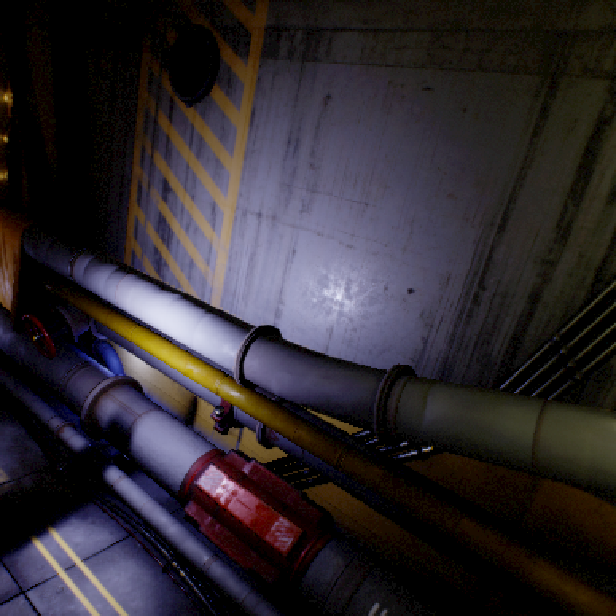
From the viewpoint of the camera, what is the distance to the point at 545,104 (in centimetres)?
423

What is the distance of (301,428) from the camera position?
180 inches

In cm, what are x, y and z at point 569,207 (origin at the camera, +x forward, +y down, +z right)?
(421, -73, 192)

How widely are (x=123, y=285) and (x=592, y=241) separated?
4.45 meters

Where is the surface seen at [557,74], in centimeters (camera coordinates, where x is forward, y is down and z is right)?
(417, -170, 179)

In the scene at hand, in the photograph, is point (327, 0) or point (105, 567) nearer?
point (105, 567)

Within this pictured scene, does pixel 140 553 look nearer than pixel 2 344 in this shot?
Yes

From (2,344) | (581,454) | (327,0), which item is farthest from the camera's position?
(2,344)

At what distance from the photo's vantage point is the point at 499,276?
4540 mm

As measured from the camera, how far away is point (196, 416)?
6.95 m

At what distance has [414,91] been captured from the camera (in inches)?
188

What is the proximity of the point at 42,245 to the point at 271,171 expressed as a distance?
3.34m

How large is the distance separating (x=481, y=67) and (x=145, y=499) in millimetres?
5118

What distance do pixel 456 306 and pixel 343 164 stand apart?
177cm

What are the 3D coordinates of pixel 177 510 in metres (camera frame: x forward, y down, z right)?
(5.62, 2.36, -1.53)

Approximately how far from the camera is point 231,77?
5904 millimetres

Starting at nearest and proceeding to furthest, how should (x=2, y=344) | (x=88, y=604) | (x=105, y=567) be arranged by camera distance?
(x=88, y=604) < (x=105, y=567) < (x=2, y=344)

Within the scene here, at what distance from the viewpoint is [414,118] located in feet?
15.7

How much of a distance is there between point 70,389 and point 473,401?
17.1ft

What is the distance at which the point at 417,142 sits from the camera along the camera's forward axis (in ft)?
15.8

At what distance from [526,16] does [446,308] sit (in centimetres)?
228

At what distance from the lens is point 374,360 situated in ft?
17.3

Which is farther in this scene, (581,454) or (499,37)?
(499,37)
